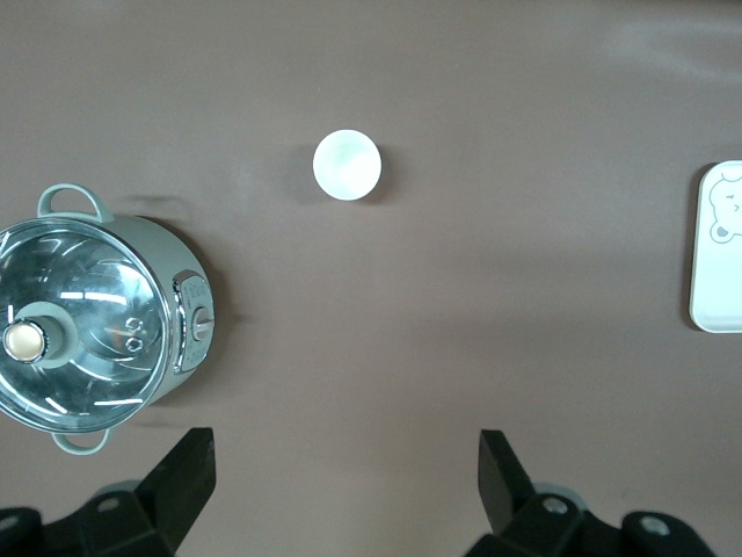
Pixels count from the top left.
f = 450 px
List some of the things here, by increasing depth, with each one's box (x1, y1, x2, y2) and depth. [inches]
- white round object: [313, 130, 381, 201]; 20.3 in
- light green electric pot: [0, 183, 213, 455]; 21.8 in
- white rectangular case: [690, 161, 742, 333]; 23.1 in

